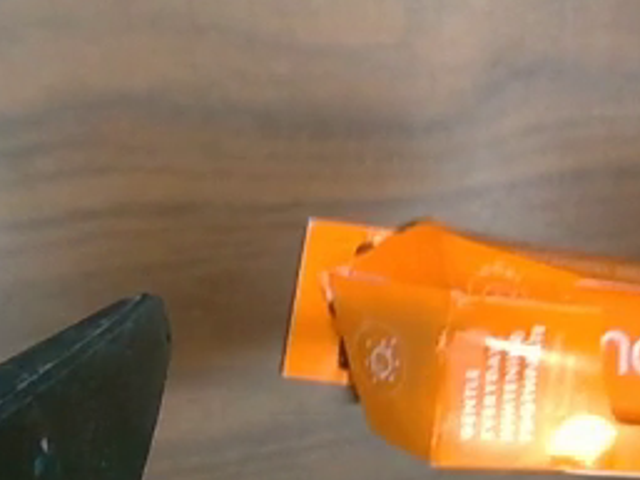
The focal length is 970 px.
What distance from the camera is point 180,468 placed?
0.225 m

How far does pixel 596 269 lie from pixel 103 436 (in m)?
0.132

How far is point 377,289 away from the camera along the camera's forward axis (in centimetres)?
21.3

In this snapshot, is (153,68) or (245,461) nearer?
(153,68)

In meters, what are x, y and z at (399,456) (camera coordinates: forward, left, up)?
(0.234, -0.019, -0.051)

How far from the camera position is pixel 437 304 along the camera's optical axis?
206mm

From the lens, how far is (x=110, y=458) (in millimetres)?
132

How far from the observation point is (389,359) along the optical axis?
0.210 metres

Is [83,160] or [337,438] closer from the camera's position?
[83,160]

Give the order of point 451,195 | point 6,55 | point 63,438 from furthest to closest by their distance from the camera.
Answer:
point 451,195, point 6,55, point 63,438

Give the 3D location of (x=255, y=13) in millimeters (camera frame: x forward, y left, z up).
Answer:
(207, 13, 48)

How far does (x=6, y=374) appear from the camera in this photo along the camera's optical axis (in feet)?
0.380

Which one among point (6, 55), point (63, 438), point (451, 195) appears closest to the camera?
point (63, 438)

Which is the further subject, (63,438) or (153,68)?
(153,68)

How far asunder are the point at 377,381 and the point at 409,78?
67 millimetres

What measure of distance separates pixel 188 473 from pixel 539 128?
0.111m

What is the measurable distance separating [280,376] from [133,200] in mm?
51

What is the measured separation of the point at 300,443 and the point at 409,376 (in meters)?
0.037

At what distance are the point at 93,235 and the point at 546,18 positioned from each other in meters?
0.110

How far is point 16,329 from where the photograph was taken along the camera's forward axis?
213mm

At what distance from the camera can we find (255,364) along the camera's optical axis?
22.3cm

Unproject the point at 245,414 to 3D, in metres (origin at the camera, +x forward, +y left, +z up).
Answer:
(0.225, 0.016, -0.038)

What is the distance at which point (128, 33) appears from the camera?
0.669ft
